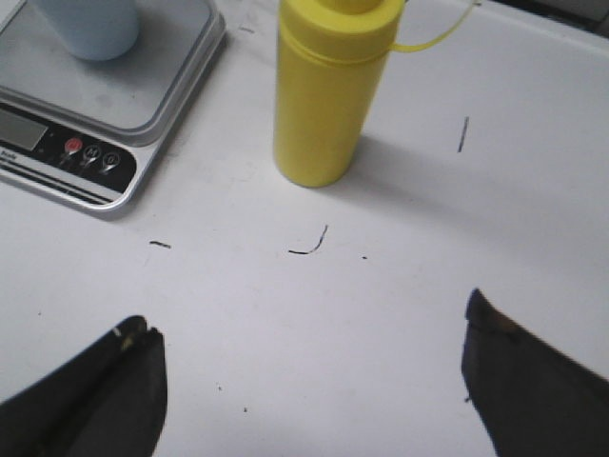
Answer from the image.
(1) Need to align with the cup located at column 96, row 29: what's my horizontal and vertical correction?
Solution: Left 14.0 cm, up 7.8 cm.
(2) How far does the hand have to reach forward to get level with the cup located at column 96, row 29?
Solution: 23.5 cm.
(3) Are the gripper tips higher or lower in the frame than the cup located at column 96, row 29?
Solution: Lower.
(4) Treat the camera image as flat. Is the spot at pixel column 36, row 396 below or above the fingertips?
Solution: Below.
